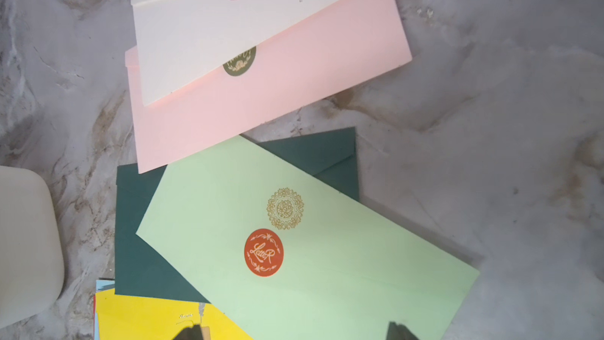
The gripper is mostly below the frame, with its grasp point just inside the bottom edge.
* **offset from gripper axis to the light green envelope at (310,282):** Right 9 mm, then down 39 mm.
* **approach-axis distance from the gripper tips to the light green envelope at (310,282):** 66 mm.
